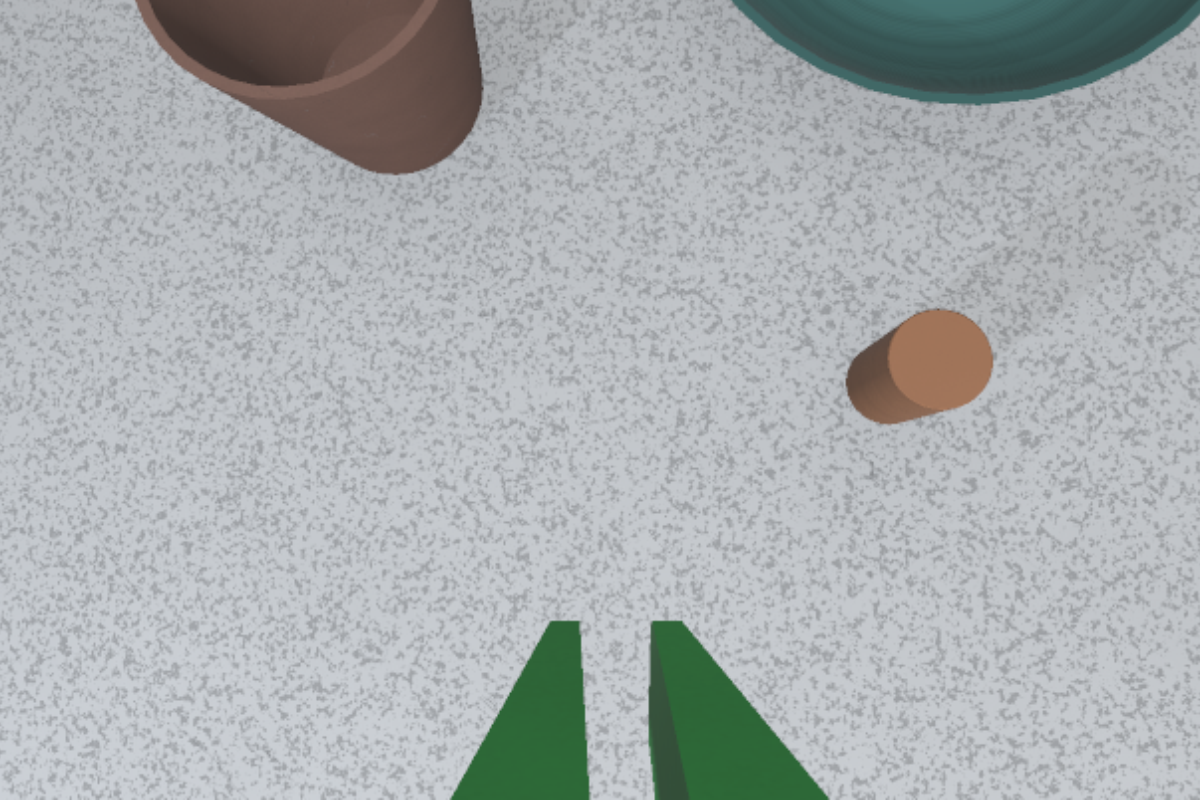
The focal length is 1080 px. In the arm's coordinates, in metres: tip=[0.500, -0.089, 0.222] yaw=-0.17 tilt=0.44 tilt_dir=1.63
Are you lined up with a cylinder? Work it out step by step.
Cylinder: at (920, 369)
Where the gripper would land: (653, 547)
Offset right in the image: about 0.065 m
Offset up in the image: about 0.045 m
Image right, in the arm's axes = (cos(yaw), sin(yaw)) = (cos(-0.17), sin(-0.17)) = (0.986, -0.169)
Image up, in the arm's axes = (-sin(yaw), cos(yaw)) = (0.169, 0.986)
Move = offset right * image right + offset up * image up = 0.065 * (0.986, -0.169) + 0.045 * (0.169, 0.986) = (0.072, 0.033) m
Goal = tip + move = (0.500, -0.089) + (0.072, 0.033) = (0.572, -0.056) m
Distance to move = sqrt(0.072^2 + 0.033^2) = 0.079 m
Lined up (within 0.02 m)? 0.079 >= 0.02, so no
